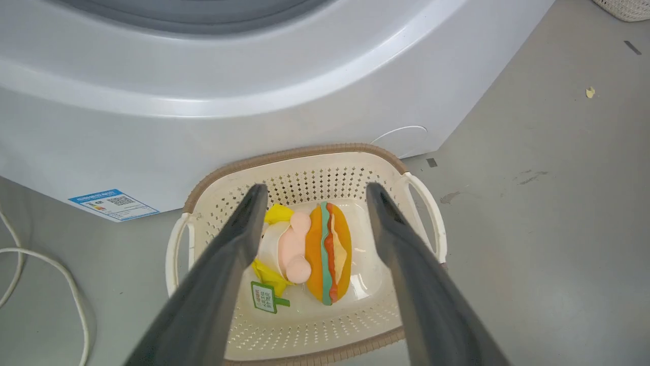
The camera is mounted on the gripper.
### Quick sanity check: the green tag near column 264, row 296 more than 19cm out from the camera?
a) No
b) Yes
b)

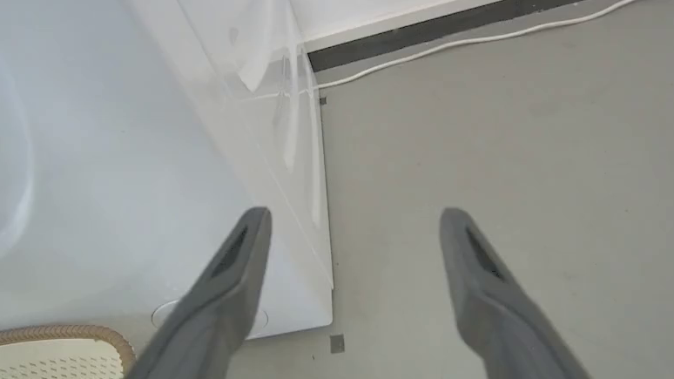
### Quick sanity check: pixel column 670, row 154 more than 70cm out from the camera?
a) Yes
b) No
b)

